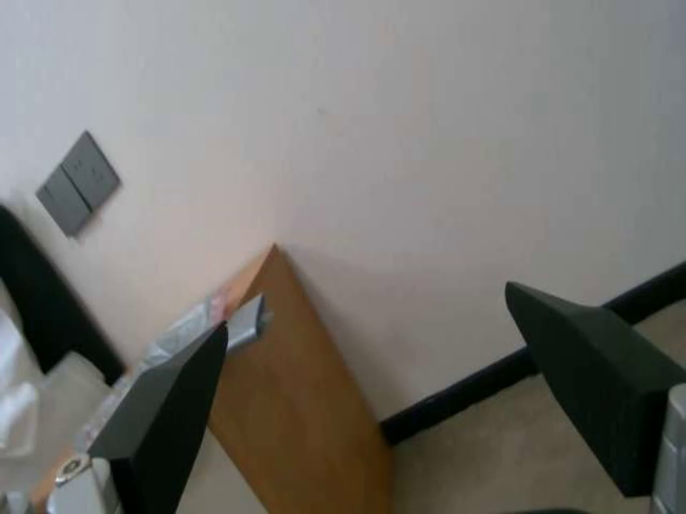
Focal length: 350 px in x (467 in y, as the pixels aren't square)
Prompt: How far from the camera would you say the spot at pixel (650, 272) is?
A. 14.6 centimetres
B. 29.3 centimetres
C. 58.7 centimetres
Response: C

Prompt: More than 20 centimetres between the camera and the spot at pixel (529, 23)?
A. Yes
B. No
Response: A

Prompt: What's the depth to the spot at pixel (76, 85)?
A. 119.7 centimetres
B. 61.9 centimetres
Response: B

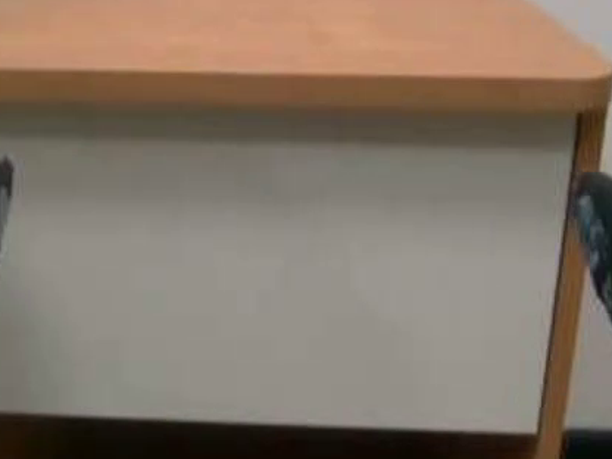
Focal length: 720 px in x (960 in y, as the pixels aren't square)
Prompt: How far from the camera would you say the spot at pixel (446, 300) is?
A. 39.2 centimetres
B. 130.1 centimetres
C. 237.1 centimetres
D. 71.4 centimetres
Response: A

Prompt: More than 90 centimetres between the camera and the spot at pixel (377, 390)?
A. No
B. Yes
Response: A

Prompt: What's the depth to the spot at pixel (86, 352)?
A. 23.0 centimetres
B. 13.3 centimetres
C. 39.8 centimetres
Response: C

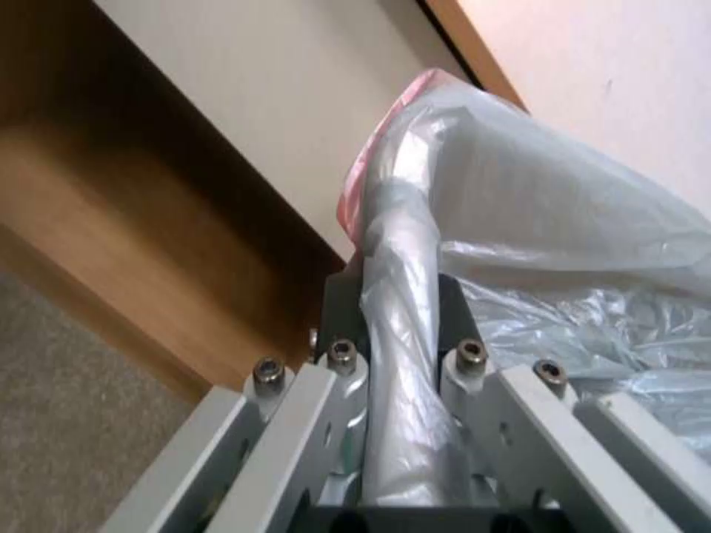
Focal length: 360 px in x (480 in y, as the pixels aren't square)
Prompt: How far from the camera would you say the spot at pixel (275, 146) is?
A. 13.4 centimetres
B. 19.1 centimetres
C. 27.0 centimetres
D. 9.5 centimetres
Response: C

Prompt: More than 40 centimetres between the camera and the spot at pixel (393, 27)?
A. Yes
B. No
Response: B

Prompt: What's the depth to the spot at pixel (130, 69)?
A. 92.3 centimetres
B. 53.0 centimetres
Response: B

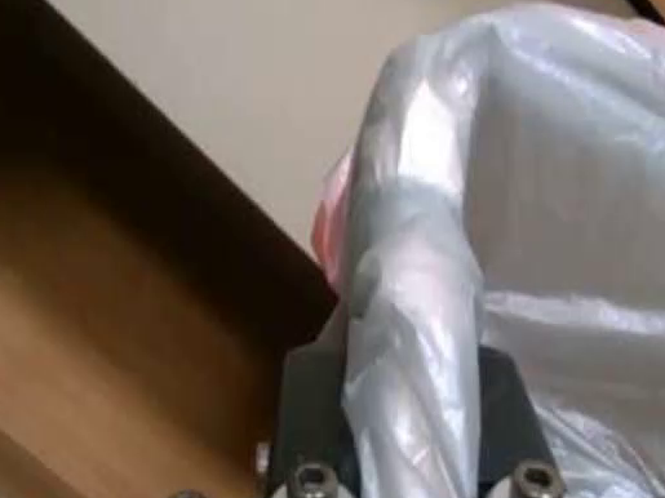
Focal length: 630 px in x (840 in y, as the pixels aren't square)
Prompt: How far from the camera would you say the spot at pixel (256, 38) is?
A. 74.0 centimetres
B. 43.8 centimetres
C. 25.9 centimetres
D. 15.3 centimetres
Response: C

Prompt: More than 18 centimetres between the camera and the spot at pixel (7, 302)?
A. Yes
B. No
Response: A

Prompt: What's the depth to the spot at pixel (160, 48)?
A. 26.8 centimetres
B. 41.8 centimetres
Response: A

